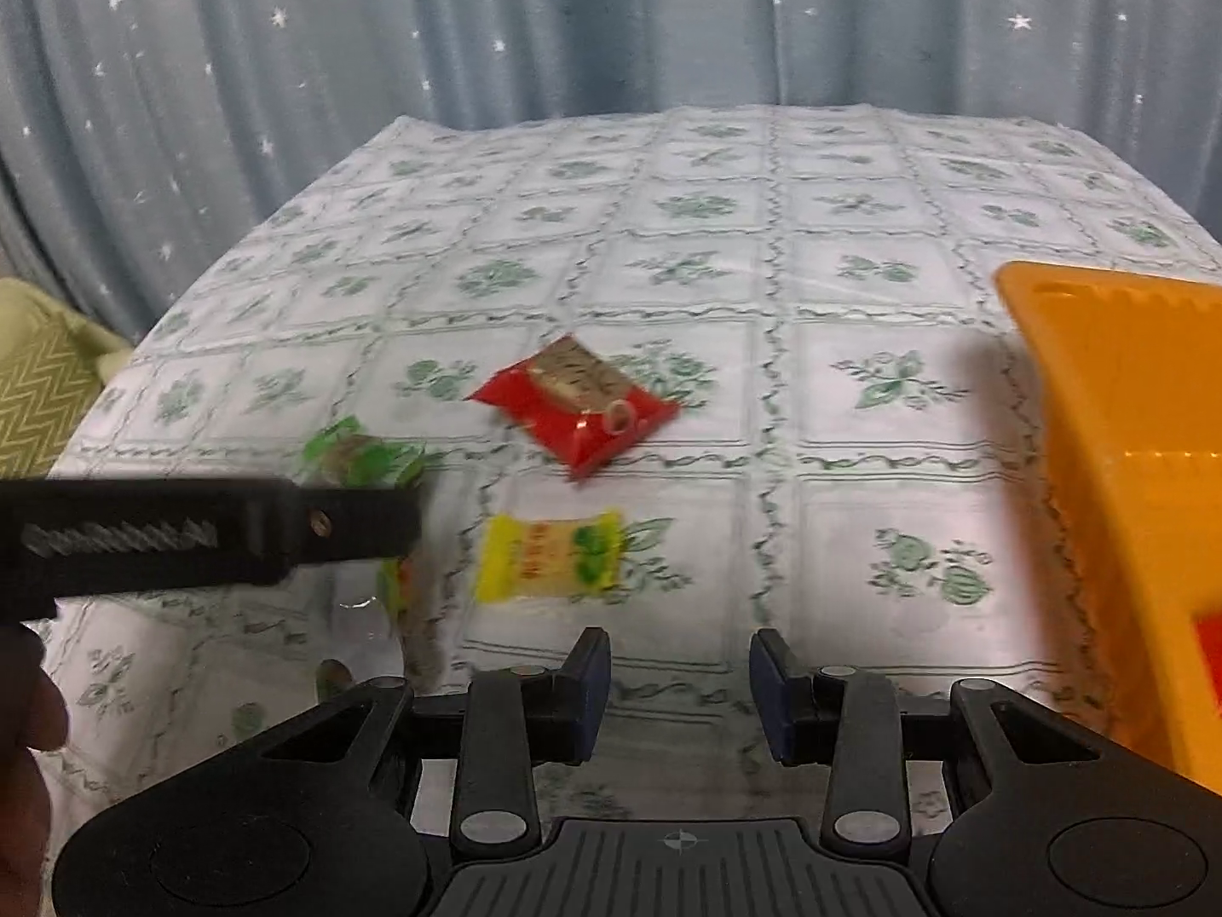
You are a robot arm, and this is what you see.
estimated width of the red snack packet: 2 inches
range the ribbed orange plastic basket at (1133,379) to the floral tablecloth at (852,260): 6 inches
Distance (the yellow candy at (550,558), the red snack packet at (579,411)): 2 inches
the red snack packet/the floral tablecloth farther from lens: the floral tablecloth
